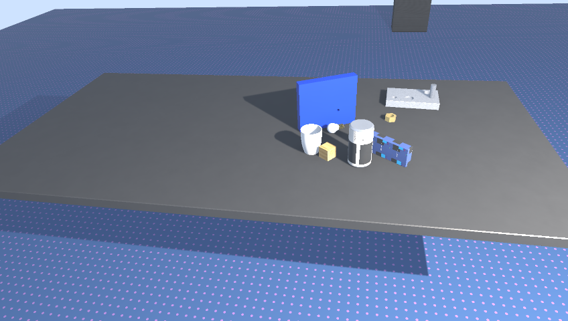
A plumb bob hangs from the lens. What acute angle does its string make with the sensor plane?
34 degrees
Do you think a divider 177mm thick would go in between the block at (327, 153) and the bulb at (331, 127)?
nope
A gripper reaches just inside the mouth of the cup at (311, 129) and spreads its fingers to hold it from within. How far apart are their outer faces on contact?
59mm
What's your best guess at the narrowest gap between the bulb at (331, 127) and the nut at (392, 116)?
156mm
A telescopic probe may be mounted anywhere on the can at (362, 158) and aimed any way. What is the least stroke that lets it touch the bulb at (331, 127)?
132mm
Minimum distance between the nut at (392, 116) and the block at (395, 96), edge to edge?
80mm
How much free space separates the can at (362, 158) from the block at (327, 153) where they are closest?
37mm
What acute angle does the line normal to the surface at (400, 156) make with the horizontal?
0 degrees
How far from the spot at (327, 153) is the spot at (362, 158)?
99mm
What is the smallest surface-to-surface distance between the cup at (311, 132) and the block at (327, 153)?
8mm
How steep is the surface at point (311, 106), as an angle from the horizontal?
90 degrees
